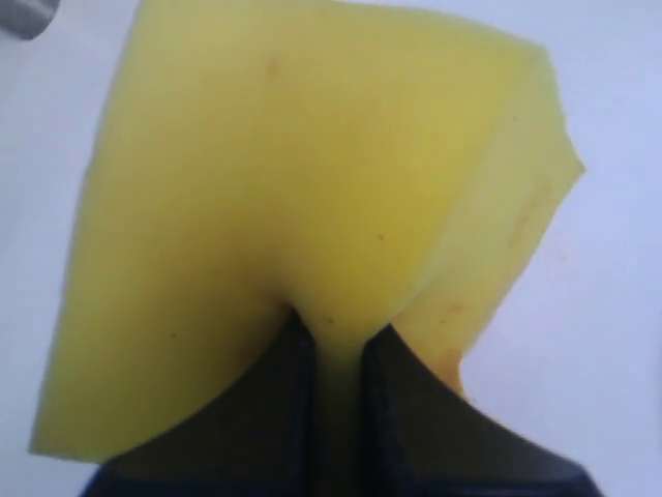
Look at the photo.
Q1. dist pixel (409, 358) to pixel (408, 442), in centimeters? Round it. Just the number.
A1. 3

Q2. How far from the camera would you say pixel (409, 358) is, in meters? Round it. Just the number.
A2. 0.09

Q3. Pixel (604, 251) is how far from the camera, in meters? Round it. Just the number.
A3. 0.21

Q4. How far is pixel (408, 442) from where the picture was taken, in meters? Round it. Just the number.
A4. 0.06

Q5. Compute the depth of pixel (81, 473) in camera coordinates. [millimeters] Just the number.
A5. 300

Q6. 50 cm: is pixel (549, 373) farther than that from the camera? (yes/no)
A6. No

